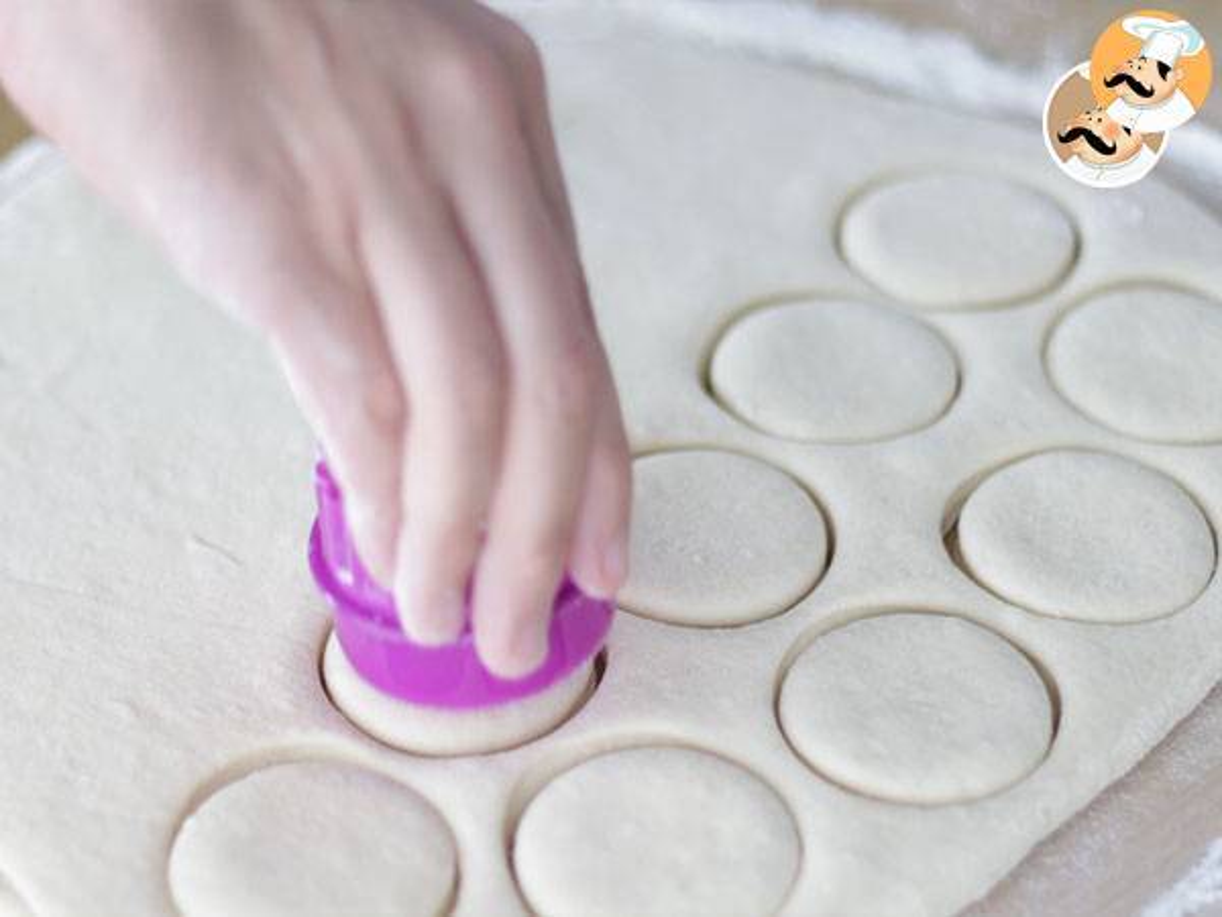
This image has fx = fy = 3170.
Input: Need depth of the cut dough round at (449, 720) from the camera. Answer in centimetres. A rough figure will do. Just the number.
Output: 78
